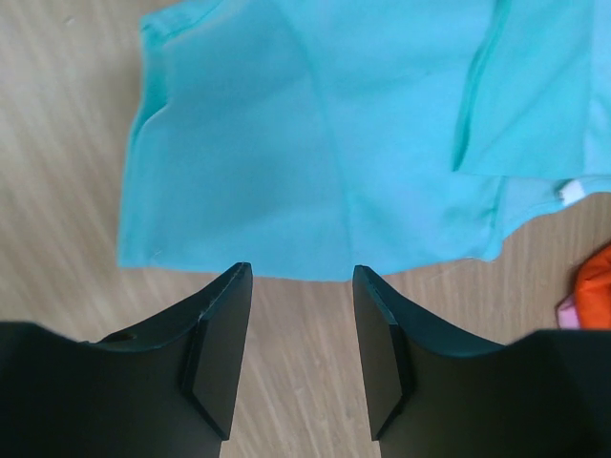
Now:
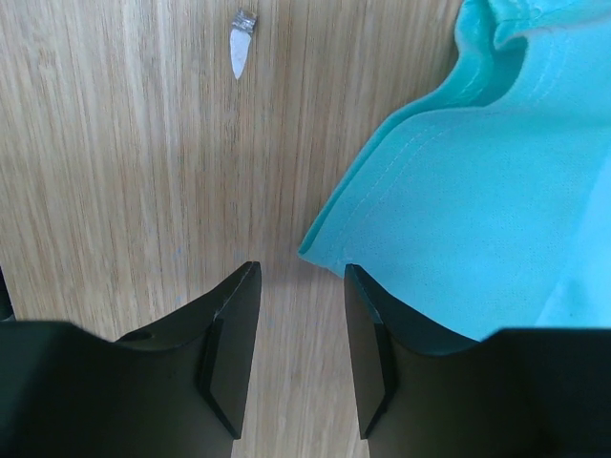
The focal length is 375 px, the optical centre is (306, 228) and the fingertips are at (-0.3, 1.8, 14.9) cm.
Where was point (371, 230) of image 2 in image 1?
[166, 223]
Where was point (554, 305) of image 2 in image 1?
[359, 227]
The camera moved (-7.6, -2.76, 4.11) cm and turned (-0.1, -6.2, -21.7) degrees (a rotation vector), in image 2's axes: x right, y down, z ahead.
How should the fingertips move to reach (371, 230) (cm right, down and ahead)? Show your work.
Match in image 1: (166, 223)
Lens distortion: small
Corrected for the turn = (166, 223) rotated by (0.1, 6.2, 21.7) degrees = (221, 180)
Shift in x = 221 - 371 = -150 px
Pixels from centre = 221 - 306 = -85 px
Depth = (focal length * move right - pixels from centre * move ahead) / shift = (375 * (-7.6) - (-85) * 4.11) / (-150) = (-2850 - (-349.35)) / (-150) = -2500.65 / (-150) = 16.7 cm
Right of the camera = (x - centre x) * depth / focal length = (371 - 306) * 16.7 / 375 = 2.9 cm
Down from the camera = (y - centre y) * depth / focal length = (230 - 228) * 16.7 / 375 = 0.1 cm
Offset = (right, down, depth) - fingertips = (2.9, 0.1, 16.7) - (-0.3, 1.8, 14.9) = (3.2, -1.7, 1.8) cm
Between the fingers? no
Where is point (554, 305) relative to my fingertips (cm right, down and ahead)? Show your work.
Match in image 1: (359, 227)
Lens distortion: small
Corrected for the turn = (359, 227) rotated by (0.1, 6.2, 21.7) degrees = (397, 254)
Shift in x = 397 - 554 = -157 px
Pixels from centre = 397 - 306 = 91 px
Depth = (focal length * move right - pixels from centre * move ahead) / shift = (375 * (-7.6) - 91 * 4.11) / (-157) = (-2850 - 374.01) / (-157) = -3224.01 / (-157) = 20.5 cm
Right of the camera ~ 13.7 cm
Down from the camera ~ 4.3 cm
Offset = (right, down, depth) - fingertips = (13.7, 4.3, 20.5) - (-0.3, 1.8, 14.9) = (14.0, 2.5, 5.6) cm
Between the fingers? no
